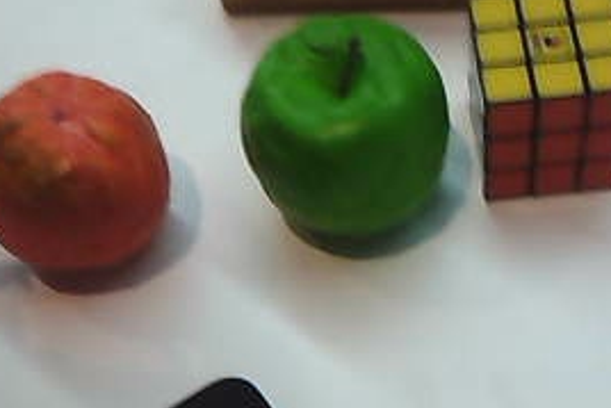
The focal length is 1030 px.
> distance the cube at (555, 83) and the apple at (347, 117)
That's roughly 3.1 inches.
